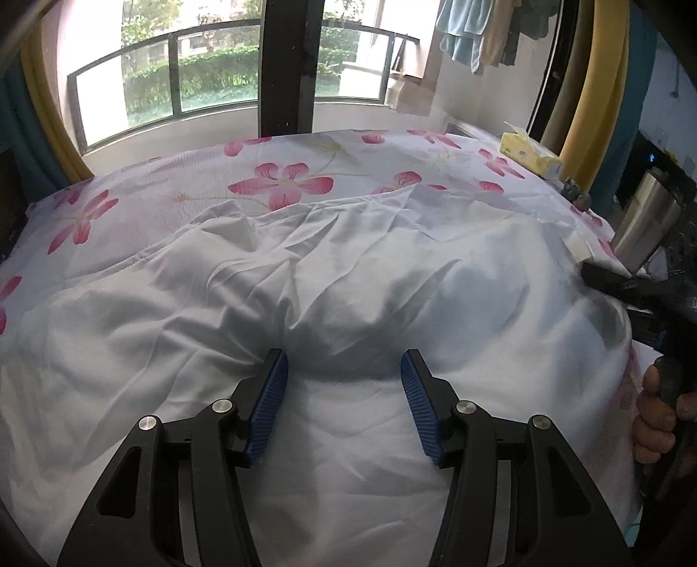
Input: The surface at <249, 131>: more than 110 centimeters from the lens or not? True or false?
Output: true
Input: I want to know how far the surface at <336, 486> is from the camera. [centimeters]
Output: 8.6 centimeters
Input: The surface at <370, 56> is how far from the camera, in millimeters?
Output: 1435 millimeters
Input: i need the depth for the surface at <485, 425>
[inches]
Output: 2.6 inches
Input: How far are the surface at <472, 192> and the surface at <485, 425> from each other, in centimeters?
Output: 27.7 centimeters
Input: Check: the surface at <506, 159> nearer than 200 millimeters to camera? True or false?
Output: false
